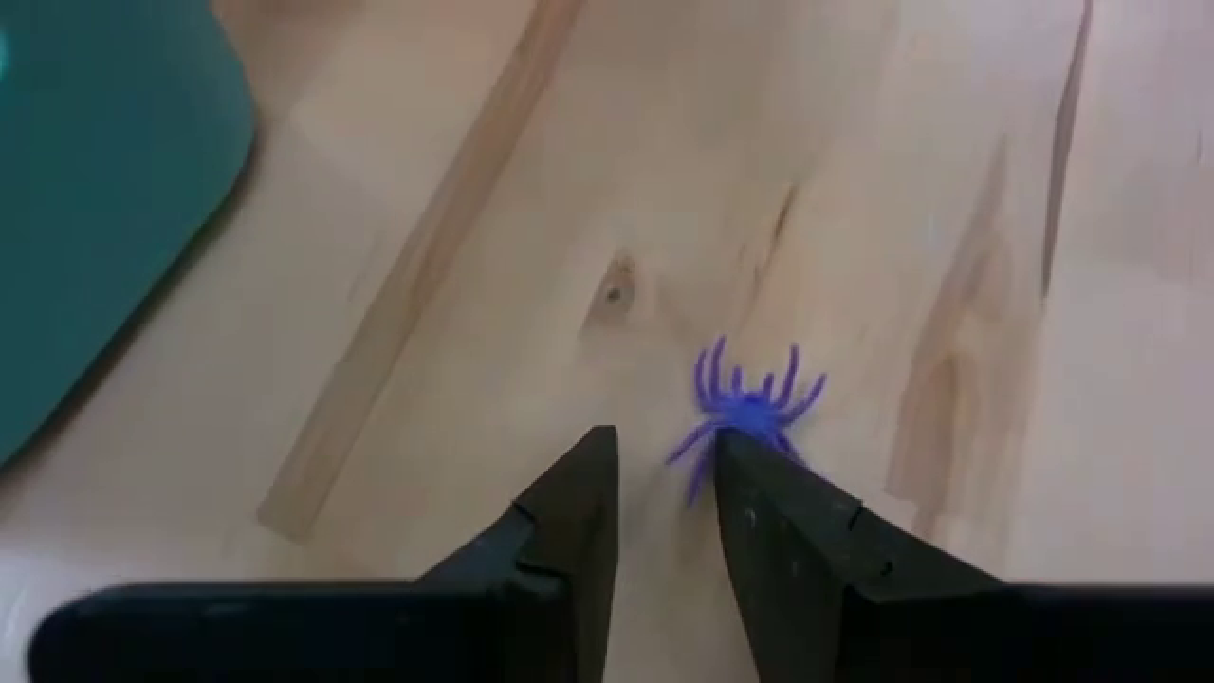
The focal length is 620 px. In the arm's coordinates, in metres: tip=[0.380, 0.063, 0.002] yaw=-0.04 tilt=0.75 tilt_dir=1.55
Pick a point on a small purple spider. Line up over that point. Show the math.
Small purple spider: at (744, 408)
Where the gripper would land: (666, 463)
Error right in the picture ≈ 0.016 m
Error up in the picture ≈ 0.011 m
Picture right, in the arm's axes = (cos(yaw), sin(yaw)) = (cos(-0.04), sin(-0.04)) = (0.999, -0.040)
Picture up, in the arm's axes = (-sin(yaw), cos(yaw)) = (0.040, 0.999)
Move = error right * picture right + error up * picture up = 0.016 * (0.999, -0.040) + 0.011 * (0.040, 0.999) = (0.016, 0.010) m
Goal = tip + move = (0.380, 0.063) + (0.016, 0.010) = (0.396, 0.073) m
Distance to move = sqrt(0.016^2 + 0.010^2) = 0.019 m
Lined up before the move (within 0.02 m)? 0.019 < 0.02, so yes
